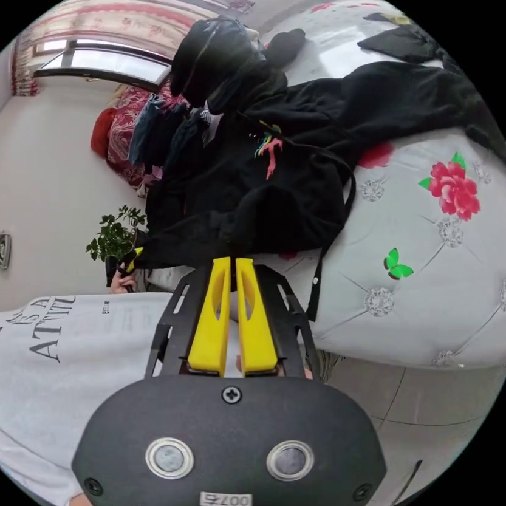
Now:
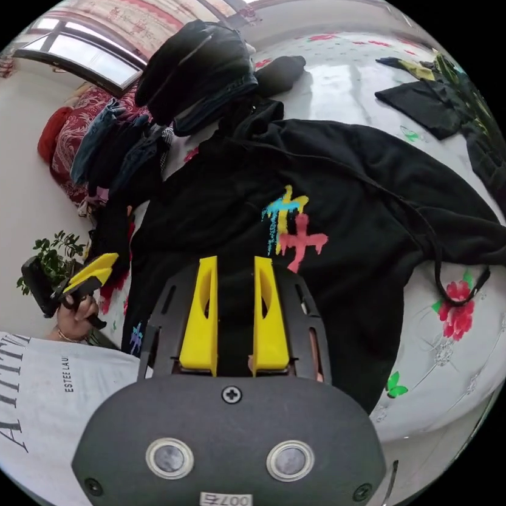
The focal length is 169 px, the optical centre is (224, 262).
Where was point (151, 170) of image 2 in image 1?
[194, 145]
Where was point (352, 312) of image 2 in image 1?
[324, 195]
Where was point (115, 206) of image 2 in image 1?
[169, 177]
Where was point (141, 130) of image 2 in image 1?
[181, 114]
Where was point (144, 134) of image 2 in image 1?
[185, 117]
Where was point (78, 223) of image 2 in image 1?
[137, 202]
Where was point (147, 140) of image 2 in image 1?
[188, 121]
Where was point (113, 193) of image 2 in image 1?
[165, 170]
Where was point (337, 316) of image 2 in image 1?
[314, 201]
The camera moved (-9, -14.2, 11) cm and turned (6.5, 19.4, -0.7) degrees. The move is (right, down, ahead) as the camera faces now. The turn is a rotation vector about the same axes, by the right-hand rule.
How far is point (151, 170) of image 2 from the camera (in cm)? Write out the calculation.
Match in image 1: (194, 145)
Lens distortion: too large to triangulate
Depth by eye ≈ 62.2 cm
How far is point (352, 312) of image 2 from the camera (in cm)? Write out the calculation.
Match in image 1: (324, 195)
Lens distortion: too large to triangulate
Depth by eye ≈ 17.8 cm
